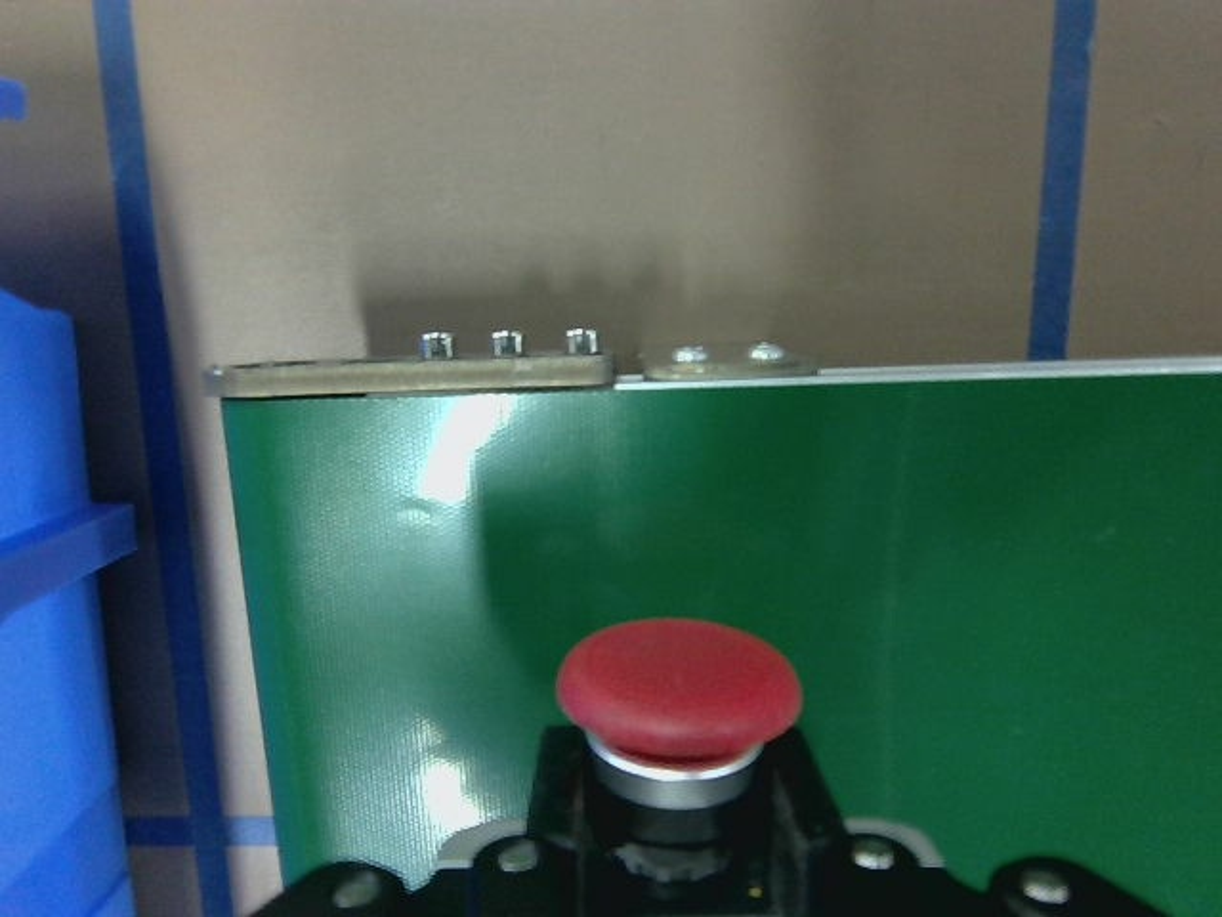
Width-wise, the red button comes in at 40 millimetres.
